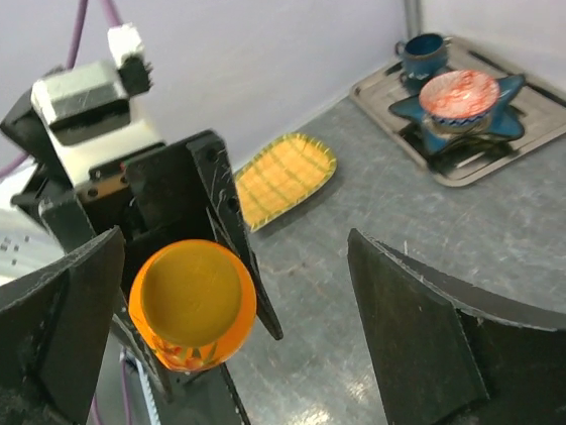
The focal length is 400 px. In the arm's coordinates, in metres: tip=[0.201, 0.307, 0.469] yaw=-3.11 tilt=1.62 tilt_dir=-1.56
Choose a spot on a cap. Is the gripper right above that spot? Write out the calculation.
Cap: pixel (191, 290)
Where the gripper would land: below the image
Error right in the image ≈ -0.025 m
Error up in the image ≈ -0.009 m, after correcting for the viewing angle (in raw pixels, the point is above the landing spot)
Image right, in the arm's axes = (cos(yaw), sin(yaw)) = (cos(-3.11), sin(-3.11)) = (-1.000, -0.032)
Image up, in the arm's axes = (-sin(yaw), cos(yaw)) = (0.032, -1.000)
Move = error right · image right + error up · image up = -0.025 · (-1.000, -0.032) + (-0.009) · (0.032, -1.000) = (0.025, 0.010) m
Target = tip + move = (0.201, 0.307) + (0.025, 0.010) = (0.226, 0.317) m
Length of the move = √(0.025² + 0.010²) = 0.027 m
Lined up (within 0.02 m)? 0.027 ≥ 0.02, so no
